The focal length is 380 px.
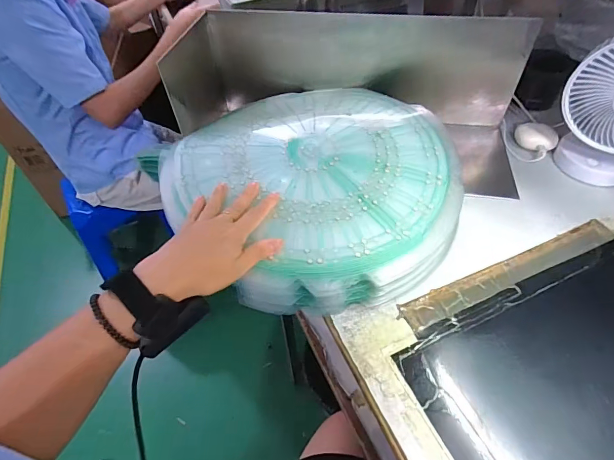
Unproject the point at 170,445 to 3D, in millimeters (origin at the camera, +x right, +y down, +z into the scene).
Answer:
(-381, 602, 1062)

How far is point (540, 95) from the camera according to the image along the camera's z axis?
627 millimetres

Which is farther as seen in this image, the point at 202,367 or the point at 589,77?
the point at 202,367

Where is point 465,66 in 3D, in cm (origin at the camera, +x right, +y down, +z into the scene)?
(24.0, -24.7, 57.5)

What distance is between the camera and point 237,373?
1.180 metres

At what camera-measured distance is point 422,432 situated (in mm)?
339

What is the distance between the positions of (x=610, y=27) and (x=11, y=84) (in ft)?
3.570

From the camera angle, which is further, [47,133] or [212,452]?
[212,452]

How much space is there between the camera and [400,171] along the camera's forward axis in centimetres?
47.2

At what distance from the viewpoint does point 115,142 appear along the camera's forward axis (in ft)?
3.342

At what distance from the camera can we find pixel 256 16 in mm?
571

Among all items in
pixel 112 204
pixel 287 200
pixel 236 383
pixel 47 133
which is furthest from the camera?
pixel 236 383

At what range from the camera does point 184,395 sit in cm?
111.8

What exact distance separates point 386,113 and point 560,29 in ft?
1.027

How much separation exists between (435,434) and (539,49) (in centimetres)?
60.6

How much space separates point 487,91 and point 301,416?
100.4 cm

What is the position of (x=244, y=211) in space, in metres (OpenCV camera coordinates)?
(-0.069, -0.021, 0.421)

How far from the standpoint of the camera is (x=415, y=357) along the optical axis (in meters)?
0.382

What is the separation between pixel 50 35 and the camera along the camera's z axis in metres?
0.764

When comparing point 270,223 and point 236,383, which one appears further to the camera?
point 236,383

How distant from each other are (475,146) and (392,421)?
1.470ft

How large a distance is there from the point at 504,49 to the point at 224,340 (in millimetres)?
1041

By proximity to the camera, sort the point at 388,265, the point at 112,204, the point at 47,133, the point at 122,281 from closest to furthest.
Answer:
the point at 122,281, the point at 388,265, the point at 47,133, the point at 112,204
